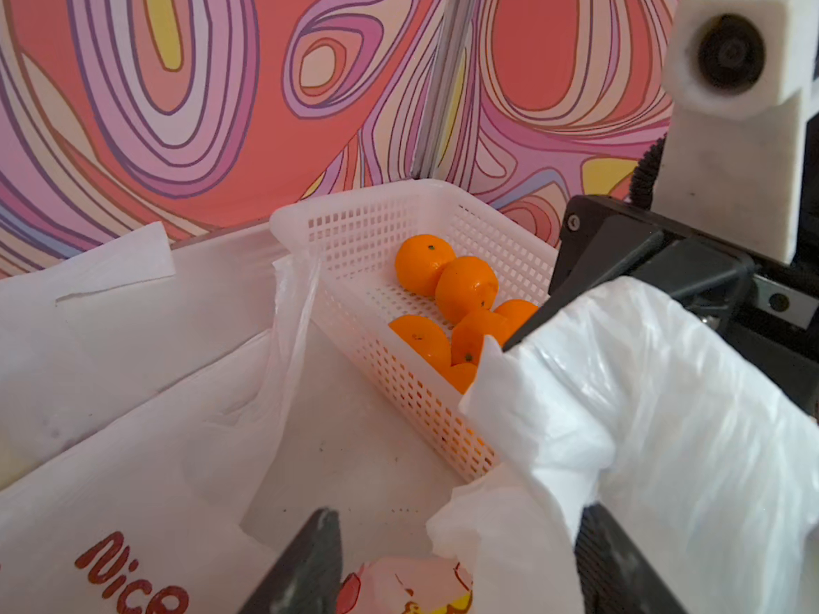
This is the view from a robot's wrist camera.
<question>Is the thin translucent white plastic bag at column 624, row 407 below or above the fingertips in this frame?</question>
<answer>Above</answer>
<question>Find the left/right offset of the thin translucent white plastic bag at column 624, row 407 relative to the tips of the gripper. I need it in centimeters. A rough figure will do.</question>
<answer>Right: 4 centimeters</answer>
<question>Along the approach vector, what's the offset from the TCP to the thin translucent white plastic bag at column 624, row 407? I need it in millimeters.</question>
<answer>25 millimeters</answer>
